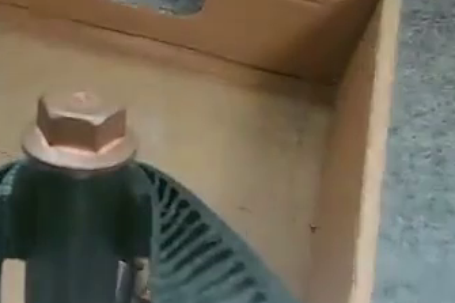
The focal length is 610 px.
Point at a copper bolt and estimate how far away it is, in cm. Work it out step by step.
Location: (80, 133)
Edges: (37, 115), (134, 154)
Span in pixels = sqrt((134 - 37)^2 + (154 - 115)^2) = 105 px
True span: about 1.9 cm
Distance from the camera = focal length * true span / span in pixels = 610 * 1.9 / 105 = 11.0 cm
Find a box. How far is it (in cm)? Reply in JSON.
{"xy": [256, 95], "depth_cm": 27.1}
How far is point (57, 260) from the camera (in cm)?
11.5
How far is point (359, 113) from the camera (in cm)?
21.0
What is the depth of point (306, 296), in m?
0.222
